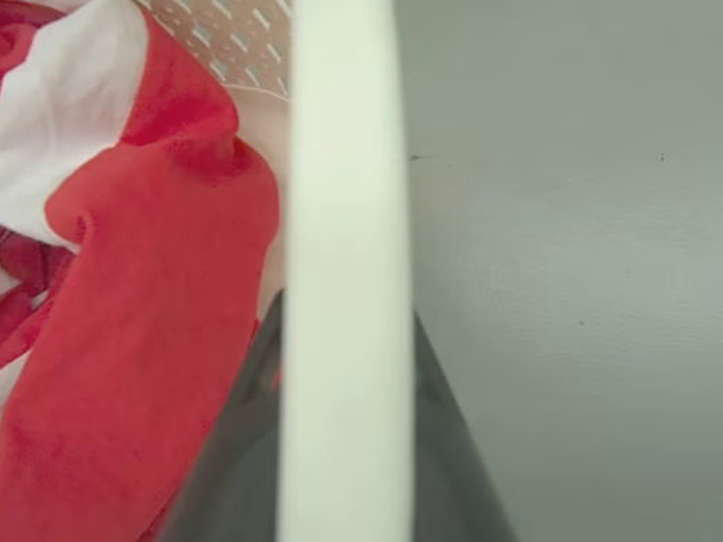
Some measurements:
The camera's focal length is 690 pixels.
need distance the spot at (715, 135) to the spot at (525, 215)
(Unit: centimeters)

about 10.2 cm

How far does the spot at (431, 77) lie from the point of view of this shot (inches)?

about 15.3 in

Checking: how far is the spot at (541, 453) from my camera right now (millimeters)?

about 356 mm

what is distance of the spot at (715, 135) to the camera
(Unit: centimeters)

about 34.9 cm

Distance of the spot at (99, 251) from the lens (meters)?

about 0.156 m

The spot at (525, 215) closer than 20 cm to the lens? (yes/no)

no

